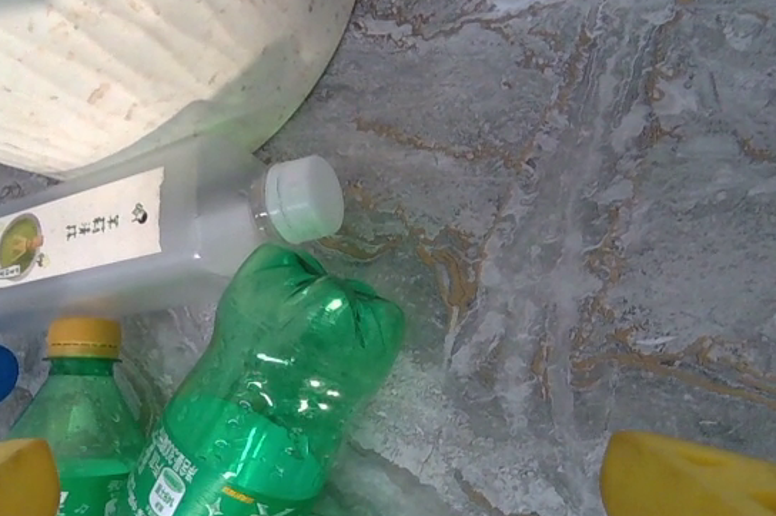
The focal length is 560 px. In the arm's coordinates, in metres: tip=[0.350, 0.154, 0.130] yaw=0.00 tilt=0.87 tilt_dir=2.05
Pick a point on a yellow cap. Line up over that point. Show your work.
Yellow cap: at (84, 337)
Going straight down, the gripper lands at: (489, 441)
Gap right in the picture ≈ -0.153 m
Gap up in the picture ≈ 0.044 m
Picture right, in the arm's axes = (cos(yaw), sin(yaw)) = (cos(0.00), sin(0.00)) = (1.000, 0.000)
Picture up, in the arm's axes = (-sin(yaw), cos(yaw)) = (0.000, 1.000)
Move = gap right · picture right + gap up · picture up = -0.153 · (1.000, 0.000) + 0.044 · (0.000, 1.000) = (-0.153, 0.044) m
Target = tip + move = (0.350, 0.154) + (-0.153, 0.044) = (0.197, 0.198) m
Length of the move = √((-0.153)² + 0.044²) = 0.159 m
Already lined up (within 0.02 m)? 0.159 ≥ 0.02, so no
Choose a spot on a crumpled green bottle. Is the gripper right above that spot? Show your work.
Crumpled green bottle: at (258, 439)
Going straight down, the gripper lands at: (489, 441)
Gap right in the picture ≈ -0.056 m
Gap up in the picture ≈ 0.003 m
Picture right, in the arm's axes = (cos(yaw), sin(yaw)) = (cos(0.00), sin(0.00)) = (1.000, 0.000)
Picture up, in the arm's axes = (-sin(yaw), cos(yaw)) = (0.000, 1.000)
Move = gap right · picture right + gap up · picture up = -0.056 · (1.000, 0.000) + 0.003 · (0.000, 1.000) = (-0.056, 0.003) m
Target = tip + move = (0.350, 0.154) + (-0.056, 0.003) = (0.294, 0.157) m
Length of the move = √((-0.056)² + 0.003²) = 0.056 m
Lined up (within 0.02 m)? 0.056 ≥ 0.02, so no
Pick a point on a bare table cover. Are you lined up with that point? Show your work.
Bare table cover: at (579, 195)
Going straight down, the gripper lands at: (489, 441)
Gap right in the picture ≈ 0.040 m
Gap up in the picture ≈ 0.079 m
Picture right, in the arm's axes = (cos(yaw), sin(yaw)) = (cos(0.00), sin(0.00)) = (1.000, 0.000)
Picture up, in the arm's axes = (-sin(yaw), cos(yaw)) = (0.000, 1.000)
Move = gap right · picture right + gap up · picture up = 0.040 · (1.000, 0.000) + 0.079 · (0.000, 1.000) = (0.040, 0.079) m
Target = tip + move = (0.350, 0.154) + (0.040, 0.079) = (0.390, 0.233) m
Length of the move = √(0.040² + 0.079²) = 0.089 m
Lined up (within 0.02 m)? 0.089 ≥ 0.02, so no
